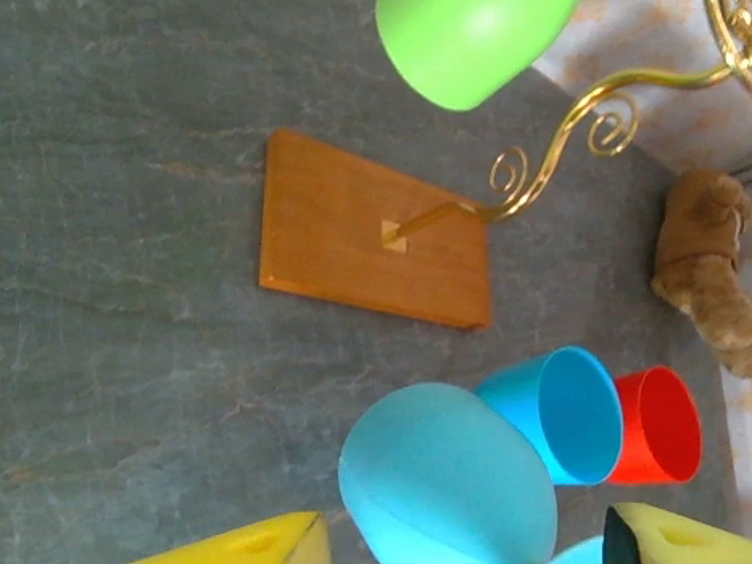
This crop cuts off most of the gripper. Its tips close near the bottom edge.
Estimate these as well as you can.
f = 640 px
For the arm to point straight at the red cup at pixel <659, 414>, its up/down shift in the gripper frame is 212 mm down.
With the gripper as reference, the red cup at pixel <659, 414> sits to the right.
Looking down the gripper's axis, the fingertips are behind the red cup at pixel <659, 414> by 328 mm.
